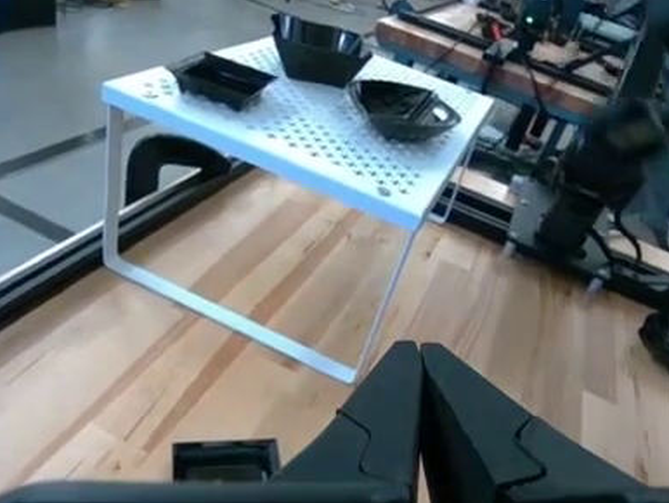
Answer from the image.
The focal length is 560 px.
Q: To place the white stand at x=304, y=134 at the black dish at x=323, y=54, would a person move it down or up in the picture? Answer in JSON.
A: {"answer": "up"}
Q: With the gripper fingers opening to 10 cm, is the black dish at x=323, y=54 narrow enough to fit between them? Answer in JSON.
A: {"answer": true}
